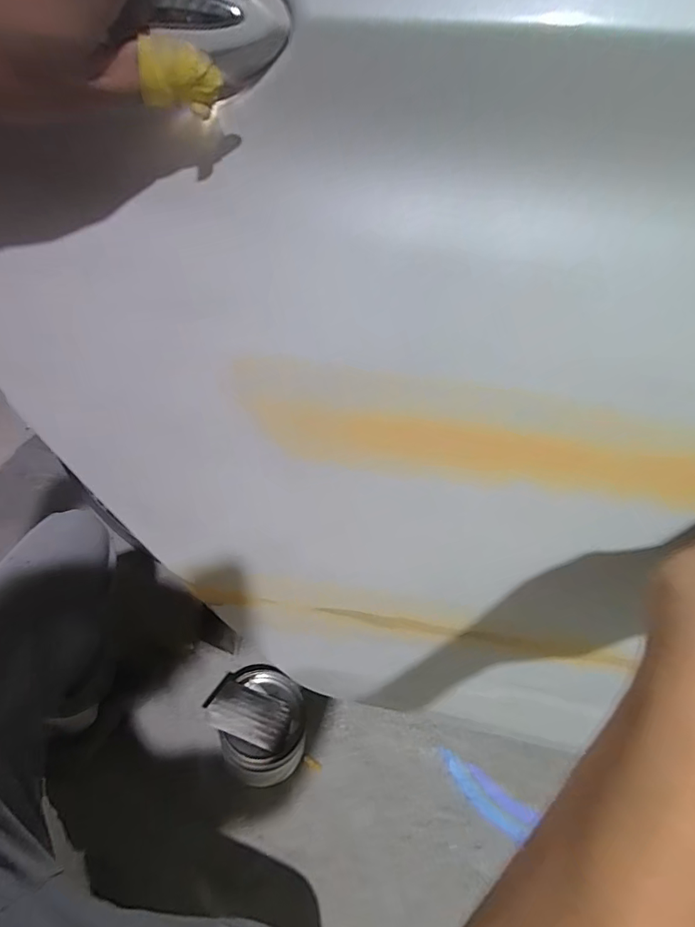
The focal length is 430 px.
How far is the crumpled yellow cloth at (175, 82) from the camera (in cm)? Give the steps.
Edge pixels: (138, 77), (223, 77)
True size ≈ 3.8 cm
Size in the image = 223 - 138 = 85 px
Depth = focal length · true size / size in the image = 430 · 3.8 / 85 = 19.2 cm
